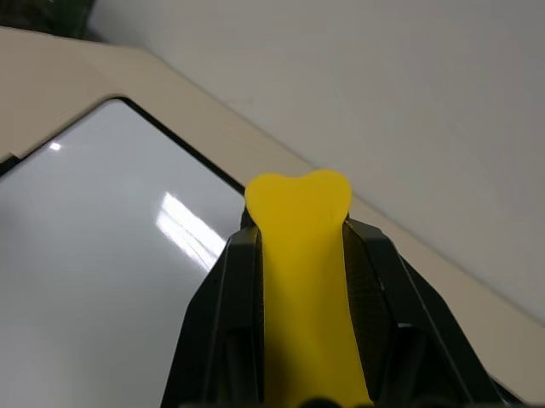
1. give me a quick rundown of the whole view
Black gripper fingers hold a yellow piece with a two-lobed, bone-like end. Behind it is a beige surface with a glossy pale panel edged in black, reflecting some light. A plain grey area fills the upper right, and something dark and blurry sits in the top left corner.
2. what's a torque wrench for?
Tightening fasteners to a set torque
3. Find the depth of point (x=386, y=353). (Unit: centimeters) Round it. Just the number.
6
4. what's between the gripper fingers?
A yellow piece with a two-lobed end
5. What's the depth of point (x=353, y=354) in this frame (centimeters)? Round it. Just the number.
9
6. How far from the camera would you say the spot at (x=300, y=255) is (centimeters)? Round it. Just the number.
9
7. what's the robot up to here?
Gripping a yellow object
